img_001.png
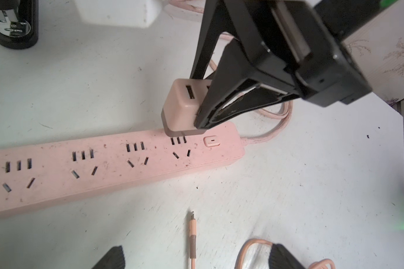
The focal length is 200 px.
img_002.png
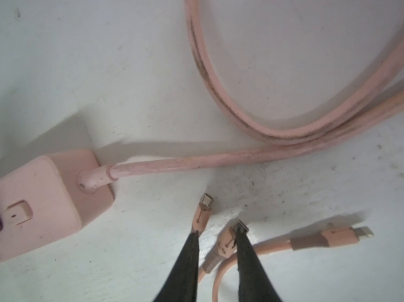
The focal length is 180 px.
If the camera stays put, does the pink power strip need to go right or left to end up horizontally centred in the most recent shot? Right.
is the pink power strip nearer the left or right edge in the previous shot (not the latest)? Left.
